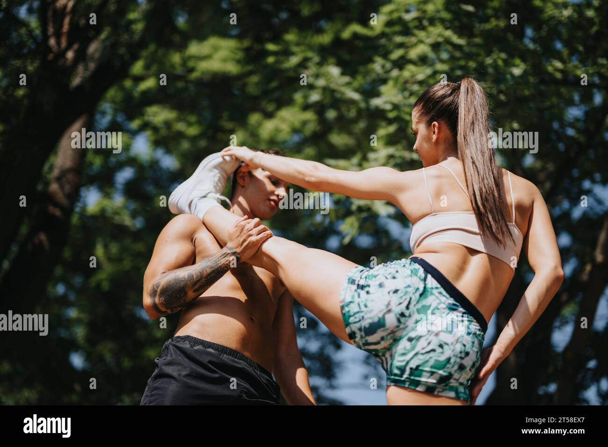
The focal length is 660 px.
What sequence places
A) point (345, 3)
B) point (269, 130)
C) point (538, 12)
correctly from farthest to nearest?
point (269, 130), point (345, 3), point (538, 12)

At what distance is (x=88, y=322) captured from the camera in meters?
12.1

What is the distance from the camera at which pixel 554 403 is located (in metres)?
7.67

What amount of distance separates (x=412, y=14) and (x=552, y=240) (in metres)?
5.29

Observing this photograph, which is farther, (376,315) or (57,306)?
(57,306)

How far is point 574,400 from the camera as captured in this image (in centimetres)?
879

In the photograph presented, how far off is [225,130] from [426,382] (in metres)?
8.40

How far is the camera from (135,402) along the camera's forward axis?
10953 millimetres

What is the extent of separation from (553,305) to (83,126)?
703cm

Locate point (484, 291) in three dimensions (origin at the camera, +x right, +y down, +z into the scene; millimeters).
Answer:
(740, 280, 2682)

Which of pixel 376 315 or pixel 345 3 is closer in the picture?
pixel 376 315

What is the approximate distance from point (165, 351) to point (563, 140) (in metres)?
6.66

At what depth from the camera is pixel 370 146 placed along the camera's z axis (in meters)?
8.45

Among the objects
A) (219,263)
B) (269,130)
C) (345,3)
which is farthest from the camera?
(269,130)

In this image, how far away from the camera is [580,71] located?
23.0 ft

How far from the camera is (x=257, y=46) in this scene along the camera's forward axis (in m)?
9.32

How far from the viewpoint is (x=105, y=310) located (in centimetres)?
1208

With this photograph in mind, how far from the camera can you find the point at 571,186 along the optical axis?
30.9 ft

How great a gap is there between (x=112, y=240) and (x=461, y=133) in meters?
10.0

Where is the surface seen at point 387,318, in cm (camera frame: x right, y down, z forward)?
(33, 37, 257)

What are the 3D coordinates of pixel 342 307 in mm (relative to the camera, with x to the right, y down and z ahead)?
(154, 340, 2652)

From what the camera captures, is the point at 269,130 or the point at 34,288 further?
the point at 269,130

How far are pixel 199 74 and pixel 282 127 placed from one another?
166 centimetres
